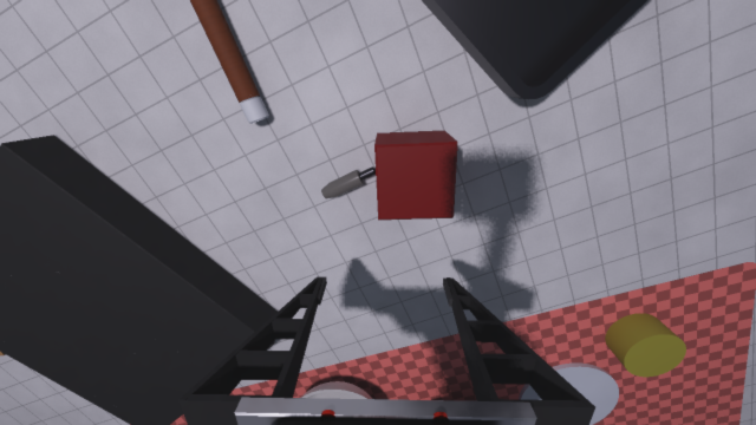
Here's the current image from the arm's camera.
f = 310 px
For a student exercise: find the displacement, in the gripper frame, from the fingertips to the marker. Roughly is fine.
left: 0.09 meters, up: 0.12 meters and forward: 0.04 meters
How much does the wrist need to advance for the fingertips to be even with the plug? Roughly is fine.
0.05 meters
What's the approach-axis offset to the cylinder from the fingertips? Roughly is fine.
0.03 meters
